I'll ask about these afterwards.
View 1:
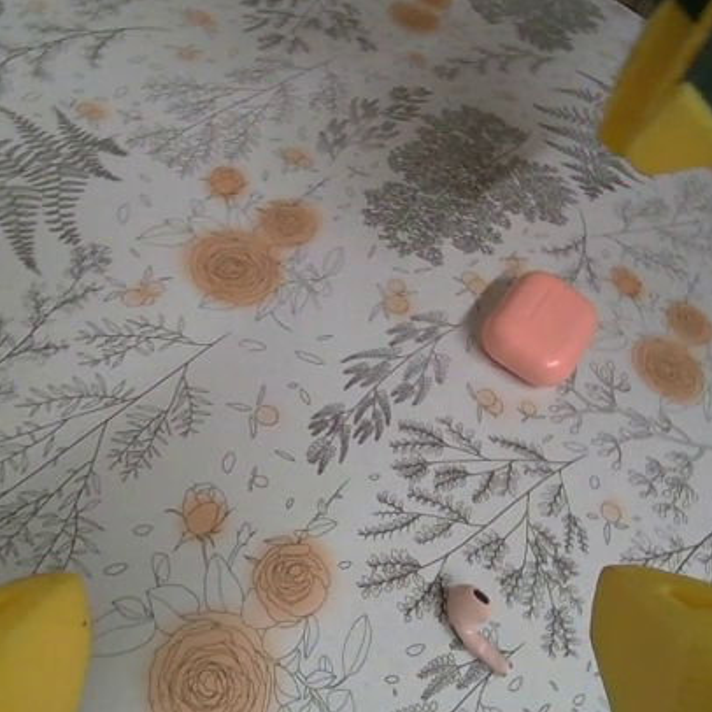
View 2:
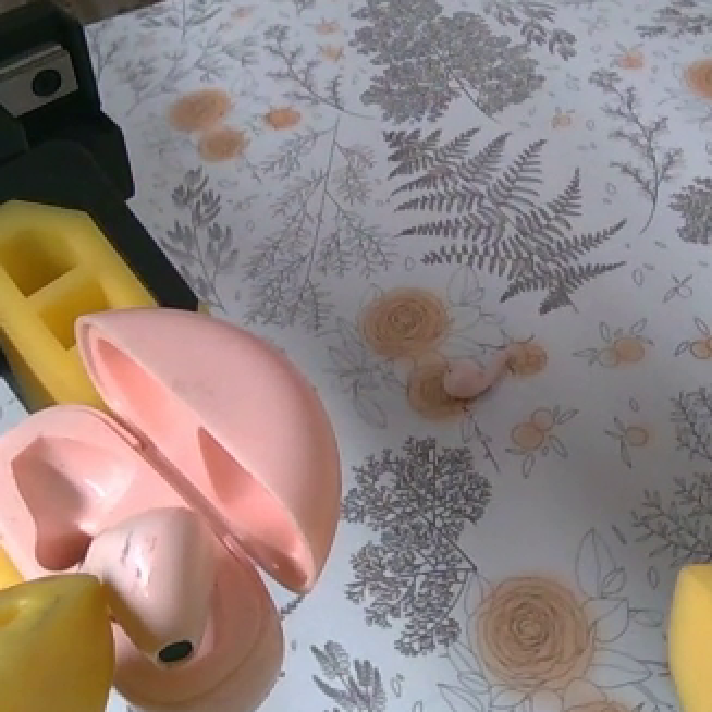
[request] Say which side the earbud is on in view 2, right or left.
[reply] Left.
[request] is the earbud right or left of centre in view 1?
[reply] Right.
